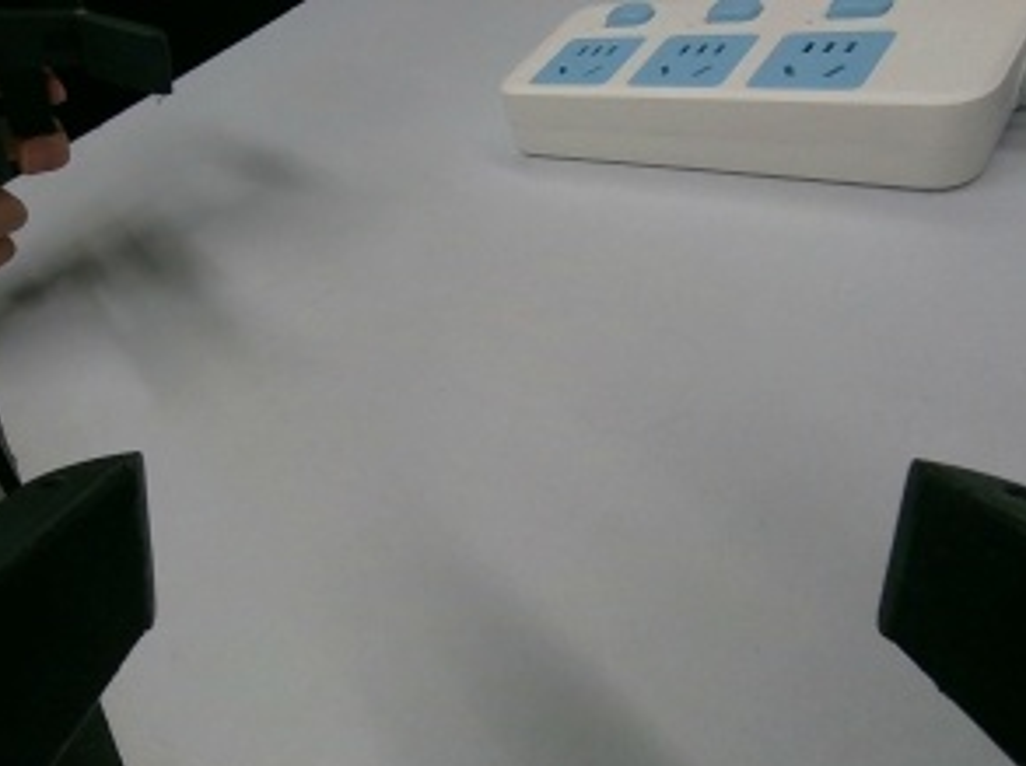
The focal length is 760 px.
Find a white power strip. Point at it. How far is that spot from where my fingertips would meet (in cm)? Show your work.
Where the fingertips would meet: at (496, 463), depth ≈ 11.2 cm
White power strip: at (852, 92), depth ≈ 21.8 cm
Forward = object depth - fingertip depth = 21.8 - 11.2 = 10.6 cm
Right of the fingertips ≈ 11.1 cm
Down from the fingertips ≈ -10.1 cm
Total distance = √(forward² + right² + down²) = √(10.6² + 11.1² + (-10.1)²) = 18.4 cm
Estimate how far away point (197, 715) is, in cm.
19.4
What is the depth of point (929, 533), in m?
0.084
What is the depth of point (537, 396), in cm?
22.4
